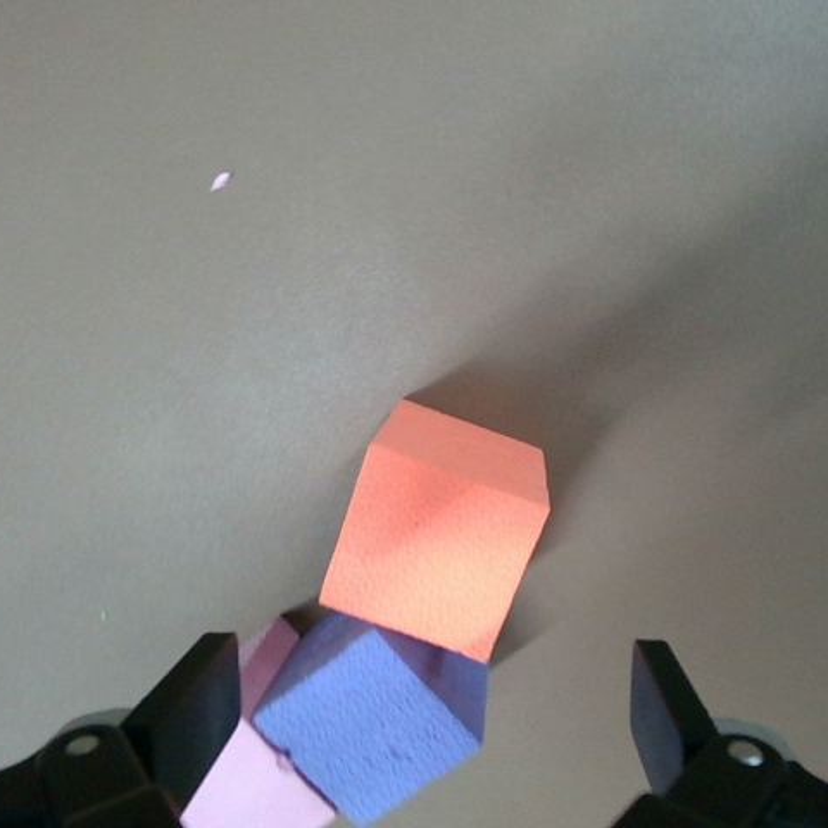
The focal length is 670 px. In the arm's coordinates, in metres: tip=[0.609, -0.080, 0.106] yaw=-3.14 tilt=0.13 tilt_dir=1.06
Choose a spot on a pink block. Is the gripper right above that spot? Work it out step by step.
Pink block: at (252, 789)
Where the gripper would land: (456, 579)
Offset right in the image ≈ -0.078 m
Offset up in the image ≈ -0.085 m
Image right, in the arm's axes = (cos(yaw), sin(yaw)) = (cos(-3.14), sin(-3.14)) = (-1.000, -0.002)
Image up, in the arm's axes = (-sin(yaw), cos(yaw)) = (0.002, -1.000)
Move = offset right × image right + offset up × image up = -0.078 × (-1.000, -0.002) + (-0.085) × (0.002, -1.000) = (0.078, 0.085) m
Goal = tip + move = (0.609, -0.080) + (0.078, 0.085) = (0.687, 0.005) m
Length of the move = √(0.078² + 0.085²) = 0.115 m
Lined up (within 0.02 m)? 0.115 ≥ 0.02, so no
